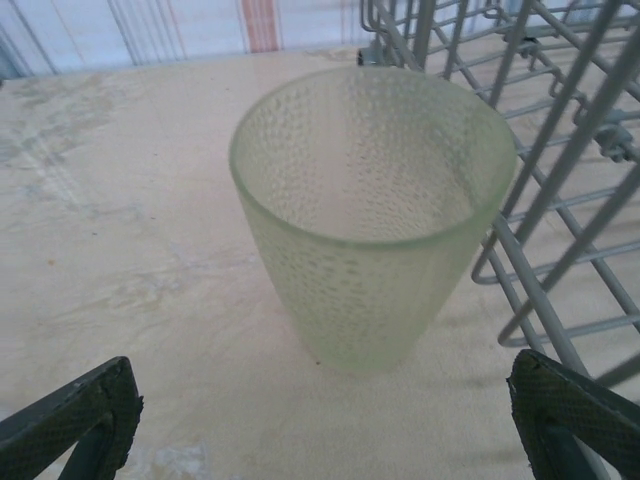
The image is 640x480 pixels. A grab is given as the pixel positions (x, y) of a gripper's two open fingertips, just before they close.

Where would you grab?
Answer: [[236, 201], [504, 213]]

